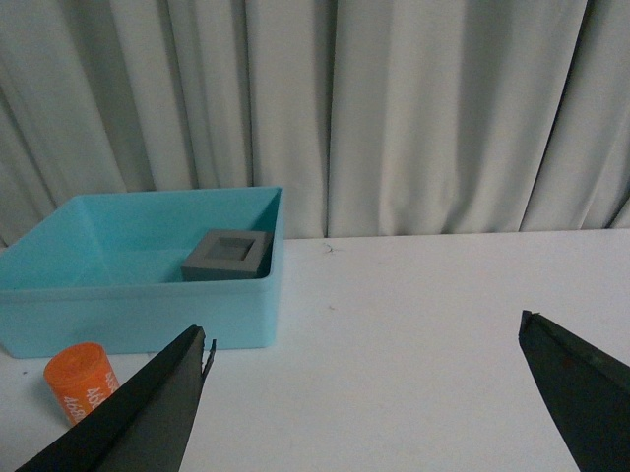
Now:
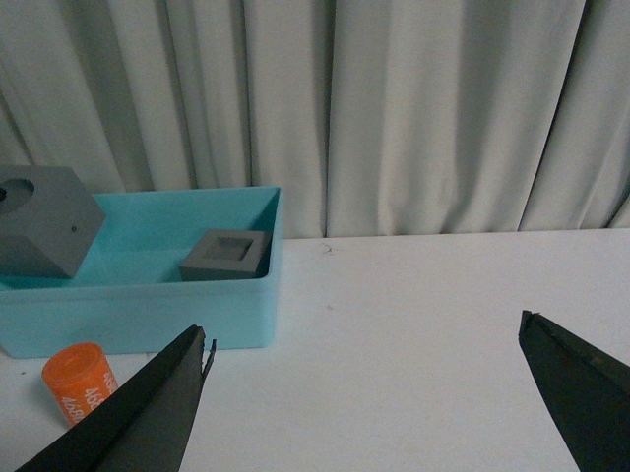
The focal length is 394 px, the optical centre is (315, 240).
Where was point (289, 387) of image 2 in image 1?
[291, 388]
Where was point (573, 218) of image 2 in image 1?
[574, 219]
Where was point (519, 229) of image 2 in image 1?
[520, 230]
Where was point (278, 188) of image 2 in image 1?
[279, 188]
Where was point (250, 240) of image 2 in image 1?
[251, 240]
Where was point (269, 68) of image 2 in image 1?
[270, 68]
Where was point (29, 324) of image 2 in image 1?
[30, 324]
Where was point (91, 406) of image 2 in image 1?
[92, 406]
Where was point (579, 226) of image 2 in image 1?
[580, 227]
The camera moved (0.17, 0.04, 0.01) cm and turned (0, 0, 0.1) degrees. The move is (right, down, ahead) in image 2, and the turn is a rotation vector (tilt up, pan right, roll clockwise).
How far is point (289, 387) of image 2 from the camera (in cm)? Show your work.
Same point in image 1: (291, 388)
Lens distortion: small
Corrected for the turn = (291, 388) rotated by (0, 0, -0.1) degrees = (291, 388)
Disparity in x = 291 - 289 = 2 px, too small to triangulate
Estimated depth ~ 39.9 cm
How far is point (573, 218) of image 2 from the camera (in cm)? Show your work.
Same point in image 1: (574, 219)
Lens distortion: small
Corrected for the turn = (574, 219) rotated by (0, 0, -0.1) degrees = (574, 219)
Disparity in x = 574 - 573 = 1 px, too small to triangulate
Estimated depth ~ 62.9 cm
